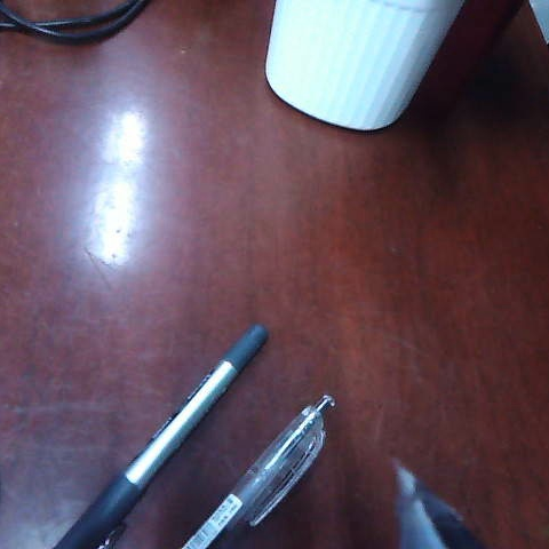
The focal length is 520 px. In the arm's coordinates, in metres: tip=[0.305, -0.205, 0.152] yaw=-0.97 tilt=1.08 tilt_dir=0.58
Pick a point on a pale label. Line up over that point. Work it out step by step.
Pale label: pixel (215, 522)
Spot straight below the gripper: (203, 546)
Error right in the image ≈ 0.003 m
Error up in the image ≈ 0.008 m
Image right, in the arm's axes = (cos(yaw), sin(yaw)) = (cos(-0.97), sin(-0.97)) = (0.565, -0.825)
Image up, in the arm's axes = (-sin(yaw), cos(yaw)) = (0.825, 0.565)
Move = error right × image right + error up × image up = 0.003 × (0.565, -0.825) + 0.008 × (0.825, 0.565) = (0.008, 0.002) m
New position = tip + move = (0.305, -0.205) + (0.008, 0.002) = (0.313, -0.203) m
Distance to move = √(0.008² + 0.002²) = 0.008 m
Already lined up (within 0.02 m)? 0.008 < 0.02, so yes
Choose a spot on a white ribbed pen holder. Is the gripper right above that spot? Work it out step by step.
White ribbed pen holder: pixel (358, 63)
Spot straight below the gripper: (203, 546)
Error right in the image ≈ 0.063 m
Error up in the image ≈ 0.209 m
Image right, in the arm's axes = (cos(yaw), sin(yaw)) = (cos(-0.97), sin(-0.97)) = (0.565, -0.825)
Image up, in the arm's axes = (-sin(yaw), cos(yaw)) = (0.825, 0.565)
Move = error right × image right + error up × image up = 0.063 × (0.565, -0.825) + 0.209 × (0.825, 0.565) = (0.208, 0.066) m
New position = tip + move = (0.305, -0.205) + (0.208, 0.066) = (0.513, -0.139) m
Distance to move = √(0.208² + 0.066²) = 0.218 m
Lined up (within 0.02 m)? 0.218 ≥ 0.02, so no
